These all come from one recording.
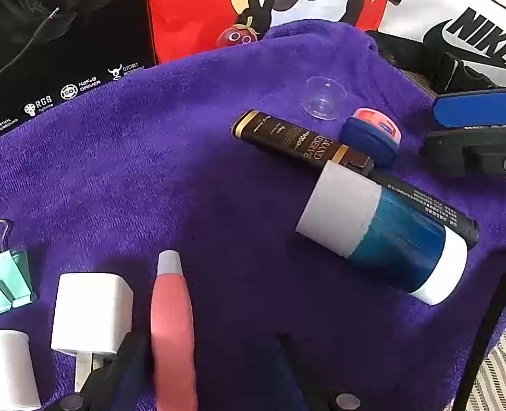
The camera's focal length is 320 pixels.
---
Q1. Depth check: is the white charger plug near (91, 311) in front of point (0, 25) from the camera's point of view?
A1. yes

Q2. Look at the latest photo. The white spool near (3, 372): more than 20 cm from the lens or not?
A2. no

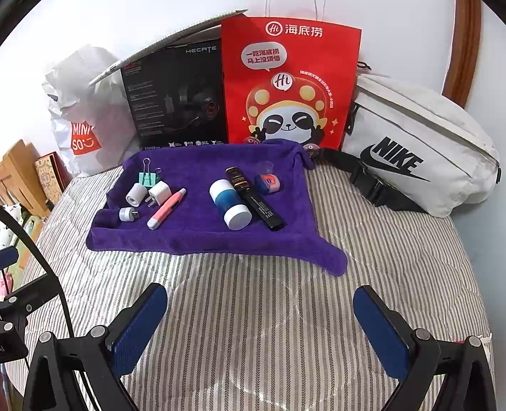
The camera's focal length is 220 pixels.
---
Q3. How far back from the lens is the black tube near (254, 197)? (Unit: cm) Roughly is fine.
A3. 33 cm

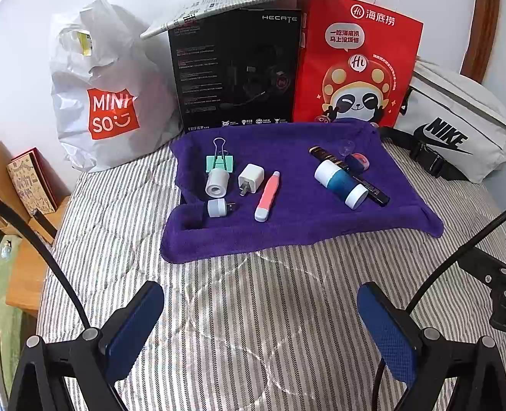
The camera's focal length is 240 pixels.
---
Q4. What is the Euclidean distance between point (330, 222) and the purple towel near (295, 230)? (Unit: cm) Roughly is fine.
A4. 4 cm

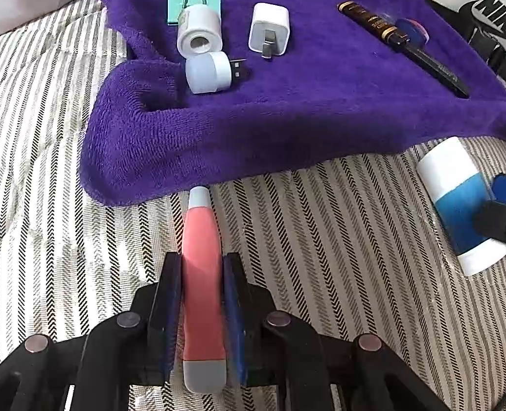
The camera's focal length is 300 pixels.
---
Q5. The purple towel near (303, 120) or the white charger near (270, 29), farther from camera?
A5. the white charger

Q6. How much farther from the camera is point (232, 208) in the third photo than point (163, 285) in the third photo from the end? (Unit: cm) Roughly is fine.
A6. 5 cm

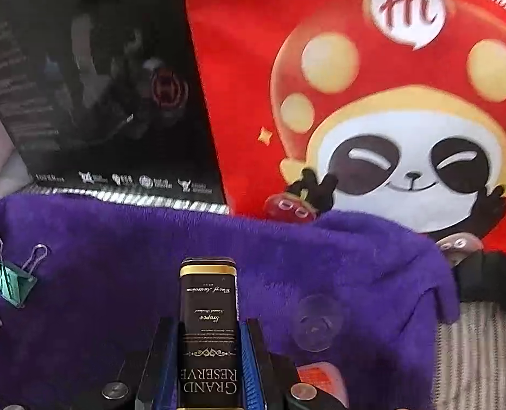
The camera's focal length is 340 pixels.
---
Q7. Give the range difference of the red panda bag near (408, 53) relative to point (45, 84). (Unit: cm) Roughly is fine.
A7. -7 cm

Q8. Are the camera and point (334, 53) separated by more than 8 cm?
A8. yes

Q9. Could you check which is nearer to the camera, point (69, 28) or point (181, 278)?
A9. point (181, 278)

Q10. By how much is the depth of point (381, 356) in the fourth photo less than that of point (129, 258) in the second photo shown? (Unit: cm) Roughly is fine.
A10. 21 cm

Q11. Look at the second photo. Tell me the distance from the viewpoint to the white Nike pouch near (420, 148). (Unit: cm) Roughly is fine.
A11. 28 cm

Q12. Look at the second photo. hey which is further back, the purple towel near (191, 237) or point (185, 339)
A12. the purple towel near (191, 237)

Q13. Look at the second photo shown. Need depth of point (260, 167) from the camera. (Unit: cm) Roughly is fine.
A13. 40 cm

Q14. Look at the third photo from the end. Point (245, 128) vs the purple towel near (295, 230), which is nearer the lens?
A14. the purple towel near (295, 230)

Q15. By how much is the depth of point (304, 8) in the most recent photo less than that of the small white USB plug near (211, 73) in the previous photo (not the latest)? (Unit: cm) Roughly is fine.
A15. 2 cm

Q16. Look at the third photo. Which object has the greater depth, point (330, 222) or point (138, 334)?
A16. point (330, 222)

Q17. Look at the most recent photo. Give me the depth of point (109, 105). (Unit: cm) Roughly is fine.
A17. 21 cm

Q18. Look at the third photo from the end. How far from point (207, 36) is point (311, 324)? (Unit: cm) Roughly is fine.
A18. 42 cm

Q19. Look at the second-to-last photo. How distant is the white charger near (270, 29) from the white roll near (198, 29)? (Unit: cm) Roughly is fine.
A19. 5 cm

